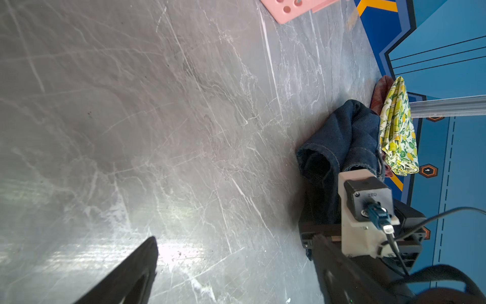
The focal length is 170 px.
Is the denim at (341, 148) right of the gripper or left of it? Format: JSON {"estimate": "right"}
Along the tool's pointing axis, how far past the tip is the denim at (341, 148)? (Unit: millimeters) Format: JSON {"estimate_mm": 170}
